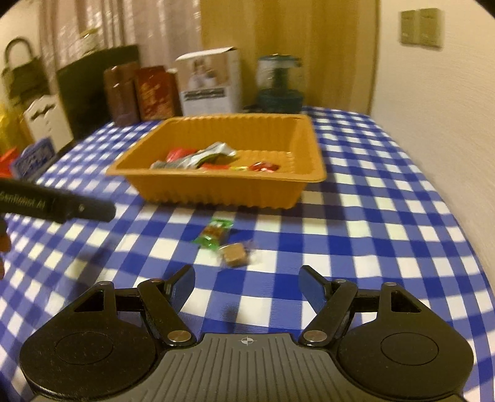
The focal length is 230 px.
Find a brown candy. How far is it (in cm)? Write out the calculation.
Position in the image: (234, 254)
Opposite edges: (221, 259), (247, 252)
Size in the image = √((247 − 221)² + (259 − 252)²) = 27 px
Physical size ≈ 2.6 cm
Distance from the camera = focal length × physical size / size in the image = 230 × 2.6 / 27 = 22.1 cm
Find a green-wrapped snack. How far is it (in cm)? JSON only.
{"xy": [213, 233], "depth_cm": 24.3}
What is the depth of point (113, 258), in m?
0.236
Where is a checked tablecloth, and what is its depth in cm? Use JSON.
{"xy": [365, 235], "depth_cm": 24.5}
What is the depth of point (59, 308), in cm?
17.8
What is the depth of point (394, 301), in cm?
7.4
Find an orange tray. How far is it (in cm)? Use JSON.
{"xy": [217, 192], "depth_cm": 27.4}
